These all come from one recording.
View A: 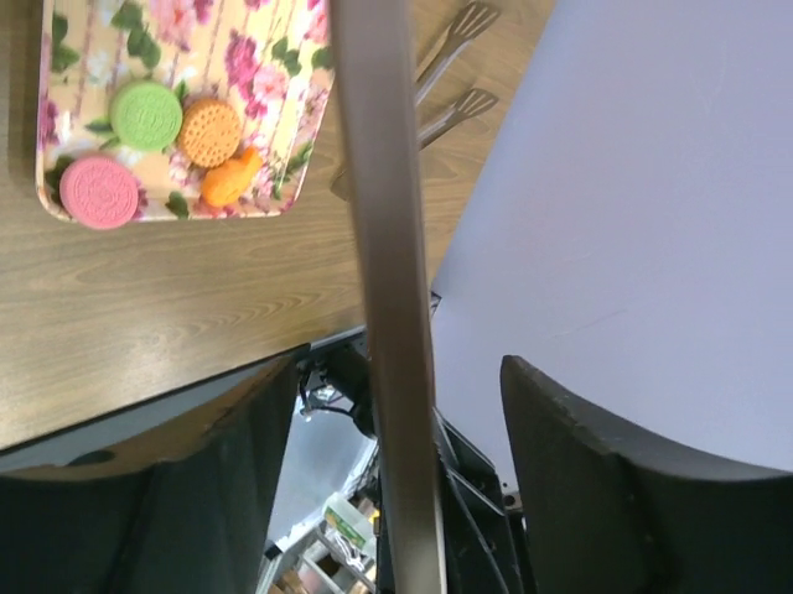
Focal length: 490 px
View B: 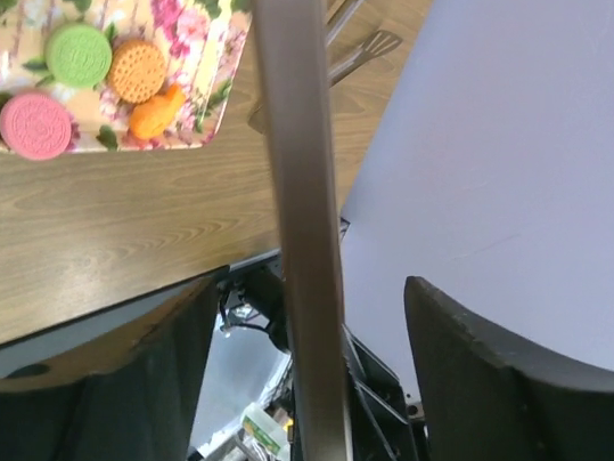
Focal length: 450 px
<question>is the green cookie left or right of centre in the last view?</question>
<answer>left</answer>
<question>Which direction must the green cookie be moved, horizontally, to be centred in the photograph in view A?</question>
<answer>right</answer>
